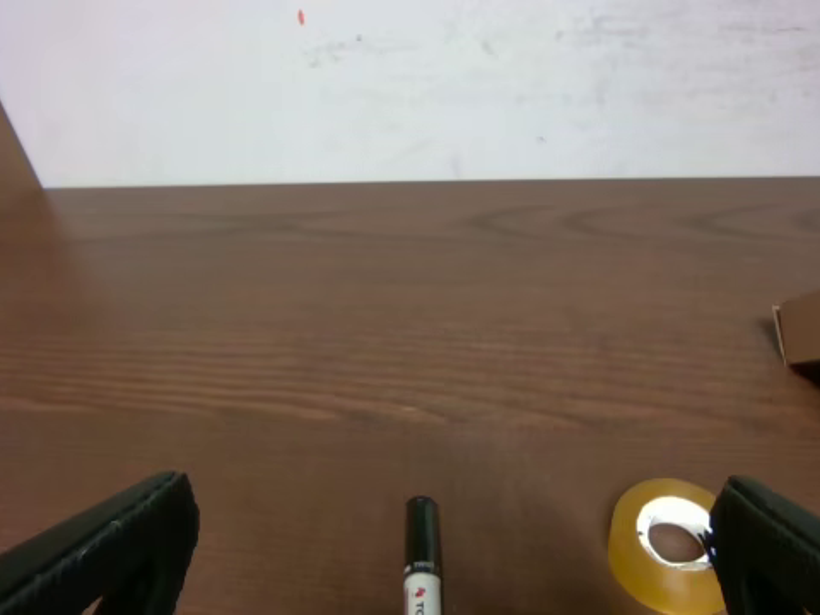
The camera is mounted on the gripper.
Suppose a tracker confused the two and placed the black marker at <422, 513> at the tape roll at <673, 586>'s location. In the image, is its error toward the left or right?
right
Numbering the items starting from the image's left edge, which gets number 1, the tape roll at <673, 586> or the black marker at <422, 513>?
the black marker
